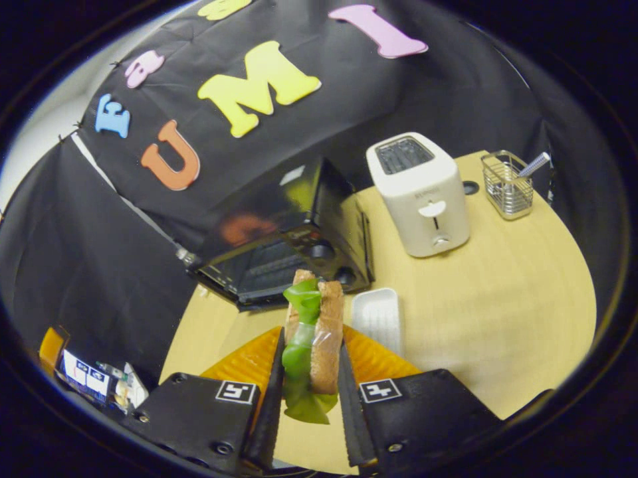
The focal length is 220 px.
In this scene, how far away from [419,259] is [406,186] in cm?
16.7

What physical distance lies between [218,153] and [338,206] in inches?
23.77

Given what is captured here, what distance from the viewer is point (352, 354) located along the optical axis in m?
0.097

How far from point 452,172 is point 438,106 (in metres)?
0.425

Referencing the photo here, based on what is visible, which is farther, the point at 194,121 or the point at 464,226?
the point at 194,121

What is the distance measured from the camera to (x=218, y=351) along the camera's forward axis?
0.440 metres

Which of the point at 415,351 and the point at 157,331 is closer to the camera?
the point at 415,351

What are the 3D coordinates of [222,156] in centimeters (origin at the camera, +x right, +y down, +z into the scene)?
(-35.1, -35.5, 67.4)

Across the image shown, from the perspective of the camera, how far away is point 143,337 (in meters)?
0.749

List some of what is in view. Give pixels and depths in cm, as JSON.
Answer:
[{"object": "sandwich", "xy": [312, 338], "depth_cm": 10.4}]

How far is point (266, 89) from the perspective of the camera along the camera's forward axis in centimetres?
48.7

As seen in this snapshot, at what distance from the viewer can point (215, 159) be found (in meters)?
0.686

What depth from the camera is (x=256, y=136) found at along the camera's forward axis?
2.007 ft

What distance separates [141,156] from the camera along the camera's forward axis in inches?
25.94

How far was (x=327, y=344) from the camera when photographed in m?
0.101

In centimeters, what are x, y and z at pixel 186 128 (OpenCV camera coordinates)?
(-49.5, -49.2, 58.3)

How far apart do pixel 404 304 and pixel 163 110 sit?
103.9 cm

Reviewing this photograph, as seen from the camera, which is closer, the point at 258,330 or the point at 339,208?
the point at 339,208
